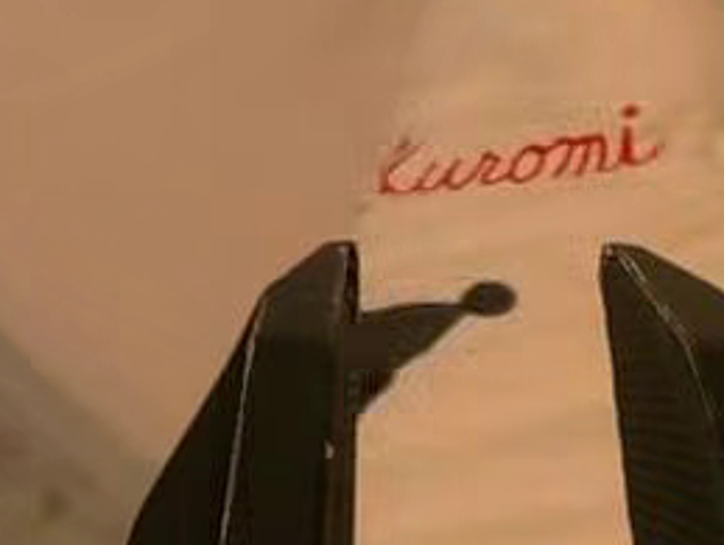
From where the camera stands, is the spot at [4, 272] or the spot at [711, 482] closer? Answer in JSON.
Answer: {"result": "spot at [711, 482]"}
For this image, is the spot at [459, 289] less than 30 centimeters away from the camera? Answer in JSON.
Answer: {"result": false}
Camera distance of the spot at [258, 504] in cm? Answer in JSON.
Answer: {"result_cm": 7.7}
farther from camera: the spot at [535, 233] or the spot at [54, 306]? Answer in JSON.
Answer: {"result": "spot at [54, 306]"}
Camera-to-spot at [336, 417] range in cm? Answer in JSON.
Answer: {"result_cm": 8.4}
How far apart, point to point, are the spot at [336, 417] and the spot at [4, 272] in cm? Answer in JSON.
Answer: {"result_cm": 55.4}
